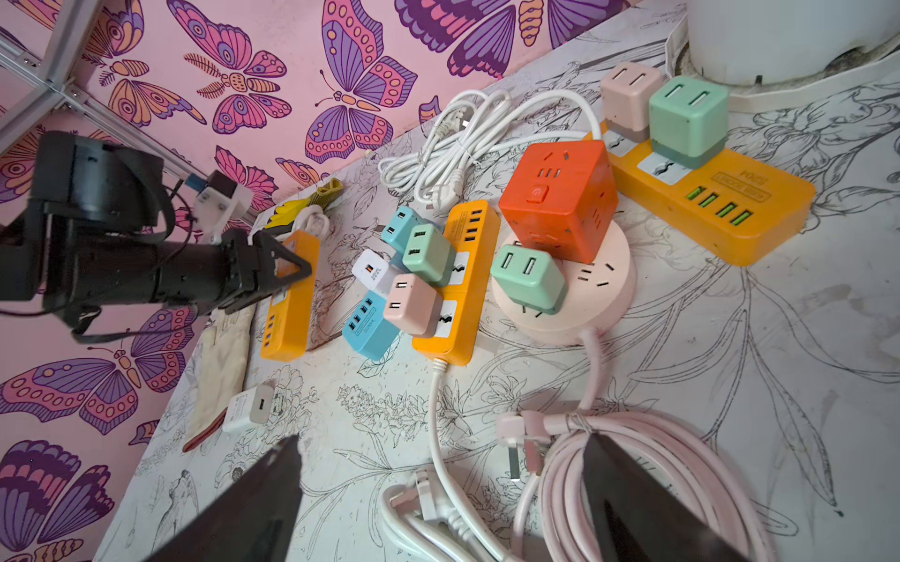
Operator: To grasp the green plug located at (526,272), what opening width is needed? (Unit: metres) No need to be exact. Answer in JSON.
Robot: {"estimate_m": 0.06}
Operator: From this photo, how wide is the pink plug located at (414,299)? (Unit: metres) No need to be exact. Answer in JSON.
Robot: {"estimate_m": 0.05}
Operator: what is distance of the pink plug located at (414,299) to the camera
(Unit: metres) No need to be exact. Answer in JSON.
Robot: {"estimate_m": 0.27}
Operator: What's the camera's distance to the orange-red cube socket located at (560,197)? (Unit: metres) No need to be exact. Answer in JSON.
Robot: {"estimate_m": 0.21}
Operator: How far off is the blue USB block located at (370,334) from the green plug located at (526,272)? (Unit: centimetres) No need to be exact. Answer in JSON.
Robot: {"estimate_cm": 19}
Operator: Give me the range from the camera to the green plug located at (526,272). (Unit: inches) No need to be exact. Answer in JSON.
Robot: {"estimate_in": 8}
